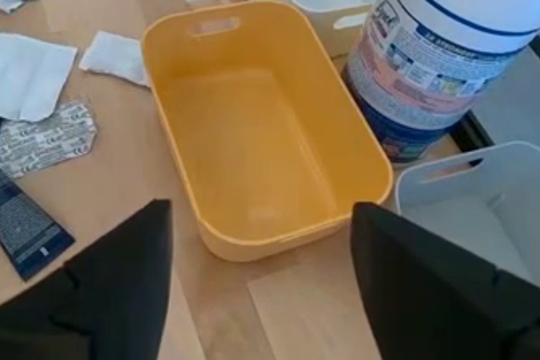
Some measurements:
Question: Which way in the image, up or down, should the robot move the black tube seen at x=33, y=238 to put it at the yellow tray seen at x=279, y=157?
Answer: up

Question: Someone wants to drag the black tube to the yellow tray seen at x=279, y=157. Do they drag it right or left in the picture?
Answer: right

Question: If the gripper moves 60 centimeters forward, will its fingertips overshoot the yellow tray seen at x=279, y=157? Reply YES or NO.
Answer: YES

Question: fingertips short of the black tube after moving the gripper 38 centimeters forward? Reply YES or NO.
Answer: NO

